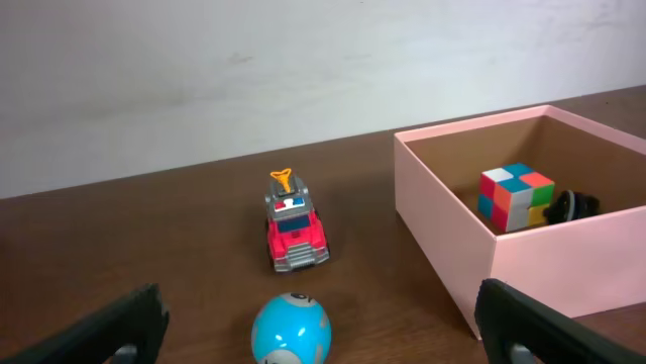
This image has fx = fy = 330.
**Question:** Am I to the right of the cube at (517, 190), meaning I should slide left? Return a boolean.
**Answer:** False

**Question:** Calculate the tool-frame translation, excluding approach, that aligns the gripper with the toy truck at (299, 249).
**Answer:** Move 2.4 cm left and 13.1 cm down.

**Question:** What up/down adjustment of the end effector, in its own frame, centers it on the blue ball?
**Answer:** A correction of 11.9 cm down.

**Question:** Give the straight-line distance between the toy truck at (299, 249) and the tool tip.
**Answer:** 23.5 cm away.

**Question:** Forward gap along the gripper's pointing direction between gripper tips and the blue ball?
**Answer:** Close to 8.8 cm.

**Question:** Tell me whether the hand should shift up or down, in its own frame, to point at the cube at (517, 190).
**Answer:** Shift down.

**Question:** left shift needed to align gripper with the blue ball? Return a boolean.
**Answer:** True

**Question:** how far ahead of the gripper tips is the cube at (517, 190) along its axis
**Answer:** Around 22.2 cm forward.

